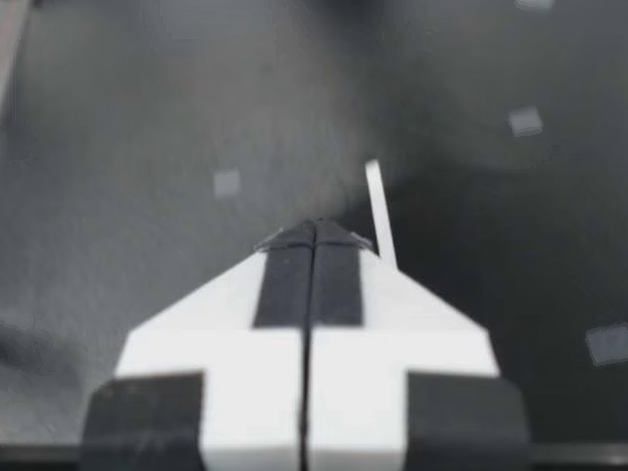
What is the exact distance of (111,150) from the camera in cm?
54.7

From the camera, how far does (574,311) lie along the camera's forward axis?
373 mm

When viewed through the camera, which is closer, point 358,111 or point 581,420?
point 581,420

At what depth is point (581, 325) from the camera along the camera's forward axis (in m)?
0.368

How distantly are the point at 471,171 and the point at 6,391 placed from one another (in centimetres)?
35.2

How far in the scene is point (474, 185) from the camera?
43.9 cm

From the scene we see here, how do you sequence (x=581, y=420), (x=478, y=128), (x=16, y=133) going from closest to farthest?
1. (x=581, y=420)
2. (x=478, y=128)
3. (x=16, y=133)

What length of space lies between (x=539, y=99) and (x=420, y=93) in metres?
0.090

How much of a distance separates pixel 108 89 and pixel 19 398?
301mm

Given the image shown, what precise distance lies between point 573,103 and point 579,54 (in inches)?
2.11

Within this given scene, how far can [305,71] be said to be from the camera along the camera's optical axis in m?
0.551

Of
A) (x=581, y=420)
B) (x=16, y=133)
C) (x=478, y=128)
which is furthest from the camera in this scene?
(x=16, y=133)

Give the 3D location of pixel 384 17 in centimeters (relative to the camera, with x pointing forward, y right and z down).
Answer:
(56.9, 6.3, -19.3)

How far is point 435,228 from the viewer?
1.393ft

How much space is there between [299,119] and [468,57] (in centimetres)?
14.3

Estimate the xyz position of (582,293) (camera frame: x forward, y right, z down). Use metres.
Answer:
(0.379, 0.158, 0.034)

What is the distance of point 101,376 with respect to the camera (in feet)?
1.379

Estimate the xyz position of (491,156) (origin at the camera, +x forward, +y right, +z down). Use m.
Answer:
(0.450, 0.124, -0.055)

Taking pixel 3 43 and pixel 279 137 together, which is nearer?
pixel 279 137

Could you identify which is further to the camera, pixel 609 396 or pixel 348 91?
pixel 348 91

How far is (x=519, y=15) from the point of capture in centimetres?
52.8

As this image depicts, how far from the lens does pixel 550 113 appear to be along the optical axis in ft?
1.512

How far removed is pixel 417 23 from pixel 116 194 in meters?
0.292
